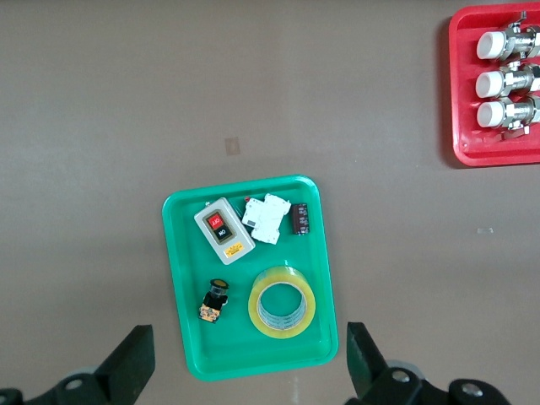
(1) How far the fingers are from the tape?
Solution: 403 millimetres
